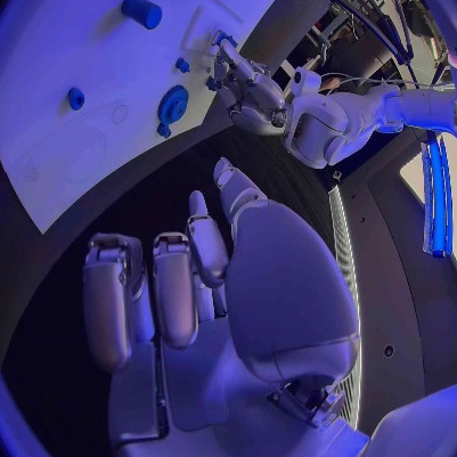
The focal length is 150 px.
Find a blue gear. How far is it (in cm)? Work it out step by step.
Location: (173, 106)
Opposite edges: (159, 133), (182, 87)
Size in pixels = sqrt((182 - 159)**2 + (133 - 87)**2) = 51 px
Real size ~ 7.6 cm
Depth = focal length * real size / size in pixels = 150 * 7.6 / 51 = 22.4 cm
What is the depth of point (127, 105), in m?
0.139
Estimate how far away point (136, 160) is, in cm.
24.3
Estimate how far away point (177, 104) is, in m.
0.205
